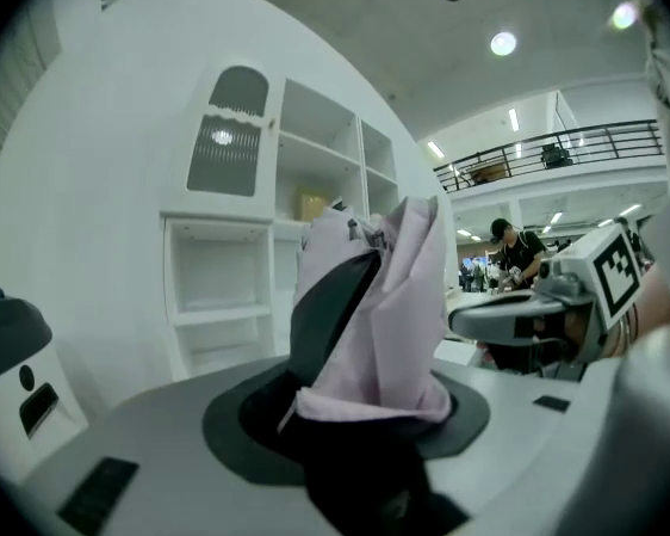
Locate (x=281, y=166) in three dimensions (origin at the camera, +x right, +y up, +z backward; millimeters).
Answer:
(-230, 433, -695)

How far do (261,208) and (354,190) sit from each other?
445 millimetres

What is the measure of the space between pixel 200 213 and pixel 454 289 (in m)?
2.127

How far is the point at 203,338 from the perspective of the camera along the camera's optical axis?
21.58 inches

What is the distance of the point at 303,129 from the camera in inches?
31.70

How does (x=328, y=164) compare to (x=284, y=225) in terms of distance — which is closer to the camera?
(x=284, y=225)

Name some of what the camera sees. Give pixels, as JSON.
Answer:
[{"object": "umbrella", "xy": [399, 297]}]

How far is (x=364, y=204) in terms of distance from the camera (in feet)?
2.357

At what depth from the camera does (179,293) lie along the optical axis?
436 millimetres

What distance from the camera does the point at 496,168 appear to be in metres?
2.474

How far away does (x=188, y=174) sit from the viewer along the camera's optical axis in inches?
13.54

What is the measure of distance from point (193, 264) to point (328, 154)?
2.115ft

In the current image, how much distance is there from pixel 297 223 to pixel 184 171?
337mm

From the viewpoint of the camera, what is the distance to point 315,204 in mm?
756

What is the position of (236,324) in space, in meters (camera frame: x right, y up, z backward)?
(-0.375, -0.214, -0.627)

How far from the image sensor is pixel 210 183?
0.378 meters

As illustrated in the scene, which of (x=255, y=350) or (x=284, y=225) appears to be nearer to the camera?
(x=284, y=225)

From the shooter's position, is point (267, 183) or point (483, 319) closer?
point (483, 319)
